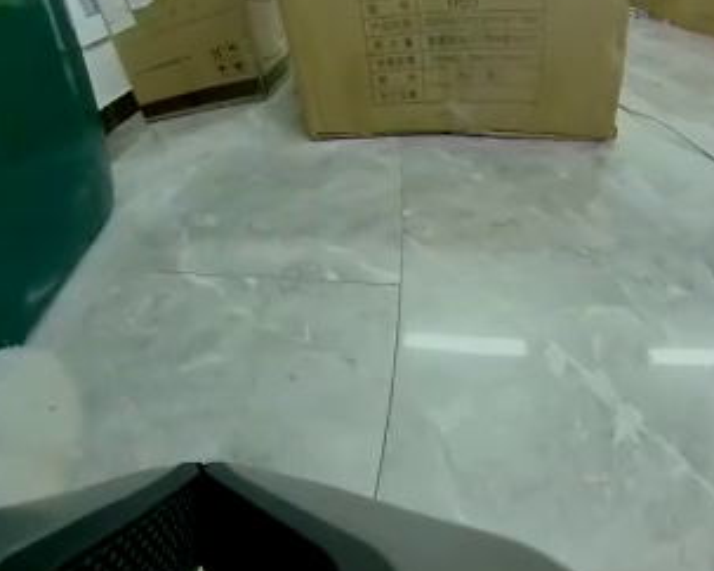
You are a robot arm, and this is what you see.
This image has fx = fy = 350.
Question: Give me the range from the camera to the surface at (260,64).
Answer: The range from the camera to the surface at (260,64) is 89.1cm.

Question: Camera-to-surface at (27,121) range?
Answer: The depth of the surface at (27,121) is 31.3cm.

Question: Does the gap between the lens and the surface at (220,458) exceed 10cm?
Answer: Yes

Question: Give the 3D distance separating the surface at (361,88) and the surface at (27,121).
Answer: Going straight from the surface at (361,88) to the surface at (27,121) covers 53.1cm.

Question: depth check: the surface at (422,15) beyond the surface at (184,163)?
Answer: No

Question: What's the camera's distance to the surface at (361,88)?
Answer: The z-distance from the camera to the surface at (361,88) is 59.8cm.

